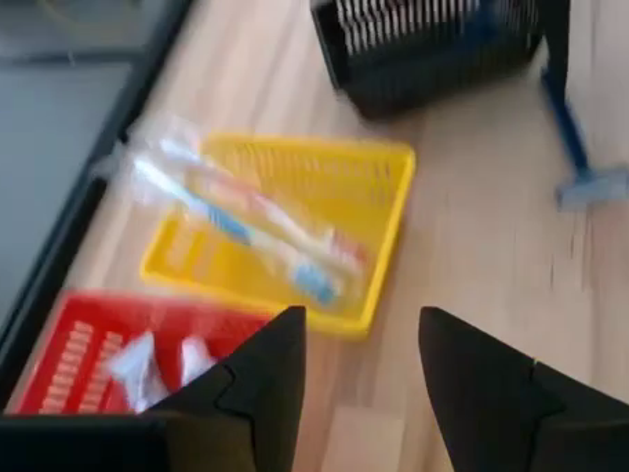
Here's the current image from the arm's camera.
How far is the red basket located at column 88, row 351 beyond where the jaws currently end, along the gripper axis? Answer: 15.8 centimeters from the fingertips.
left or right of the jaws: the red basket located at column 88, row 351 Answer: The red basket located at column 88, row 351? left.
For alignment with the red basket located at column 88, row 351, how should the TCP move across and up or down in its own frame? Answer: You'd move 16.8 centimeters left and 10.7 centimeters down.
